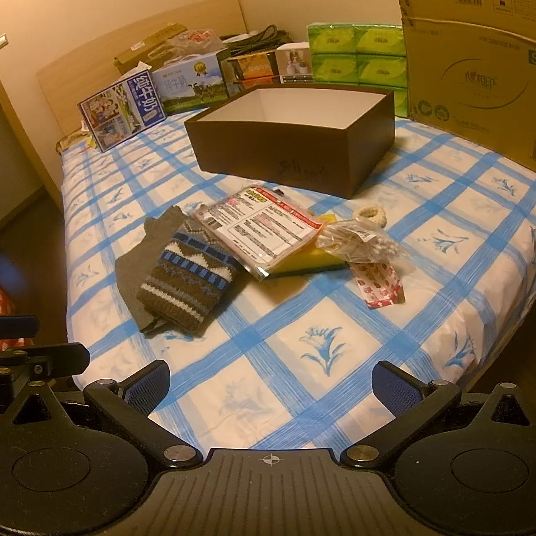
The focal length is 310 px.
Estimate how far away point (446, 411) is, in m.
0.070
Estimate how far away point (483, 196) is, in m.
0.405
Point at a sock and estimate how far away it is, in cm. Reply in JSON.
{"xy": [196, 268], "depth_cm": 35.1}
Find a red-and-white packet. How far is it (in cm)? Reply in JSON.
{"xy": [379, 283], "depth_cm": 34.4}
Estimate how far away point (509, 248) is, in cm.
32.8
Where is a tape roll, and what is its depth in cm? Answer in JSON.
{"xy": [374, 213], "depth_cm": 41.3}
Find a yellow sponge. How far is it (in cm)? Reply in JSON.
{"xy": [309, 258], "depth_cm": 35.6}
